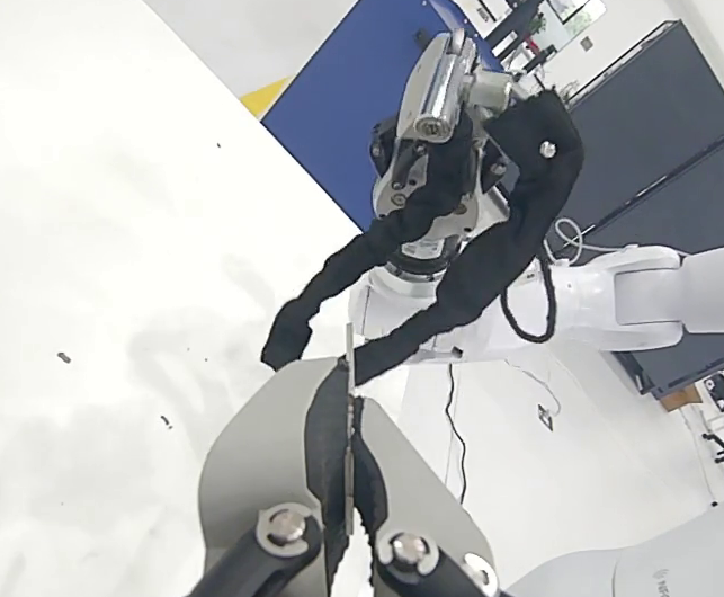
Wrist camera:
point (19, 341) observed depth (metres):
0.340
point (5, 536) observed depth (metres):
0.261
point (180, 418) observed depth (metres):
0.394
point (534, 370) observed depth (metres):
3.005
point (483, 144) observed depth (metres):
0.341
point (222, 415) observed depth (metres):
0.424
